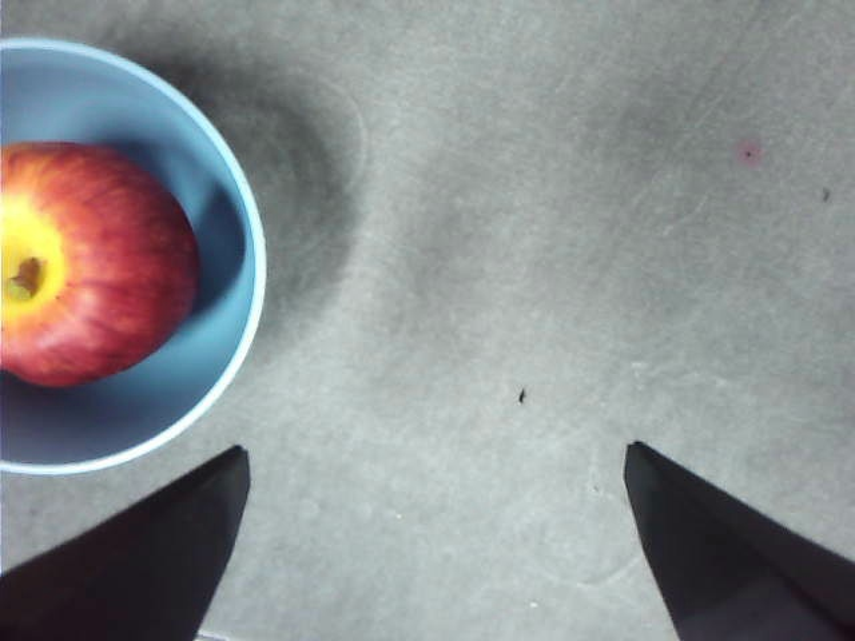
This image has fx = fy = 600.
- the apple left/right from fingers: Left: 3.6 in.
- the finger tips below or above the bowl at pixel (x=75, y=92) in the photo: Below.
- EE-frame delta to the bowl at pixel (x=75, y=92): Left: 4.5 in, up: 2.7 in and forward: 3.8 in.
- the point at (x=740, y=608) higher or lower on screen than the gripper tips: Lower.
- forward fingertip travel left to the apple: 2.1 in.
